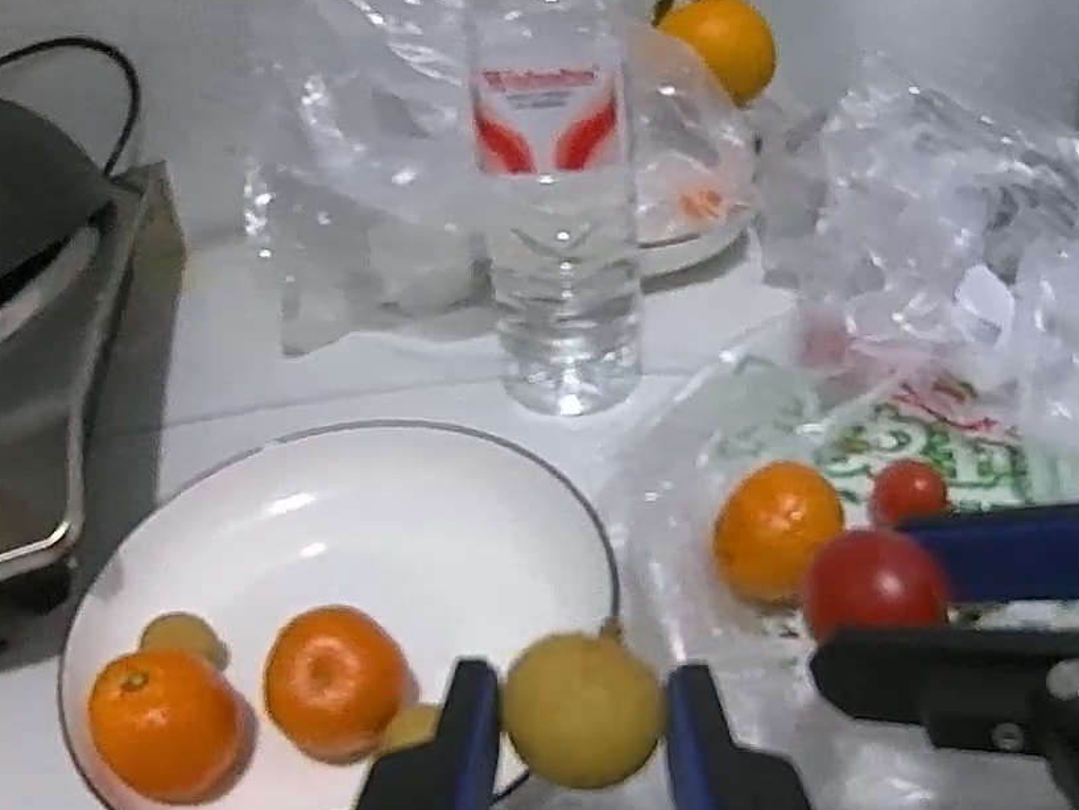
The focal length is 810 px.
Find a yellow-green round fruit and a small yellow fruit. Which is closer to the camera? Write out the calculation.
Yellow-green round fruit: at (578, 697), depth ≈ 11.2 cm
Small yellow fruit: at (168, 625), depth ≈ 22.6 cm
Compare the depths: 11.2 < 22.6
Closer to the camera: yellow-green round fruit
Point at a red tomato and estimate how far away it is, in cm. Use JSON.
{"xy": [871, 578], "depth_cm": 13.2}
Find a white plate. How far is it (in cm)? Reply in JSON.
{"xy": [453, 536], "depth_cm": 28.1}
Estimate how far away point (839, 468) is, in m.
0.312
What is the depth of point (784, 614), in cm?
25.7
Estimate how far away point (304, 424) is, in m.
0.364
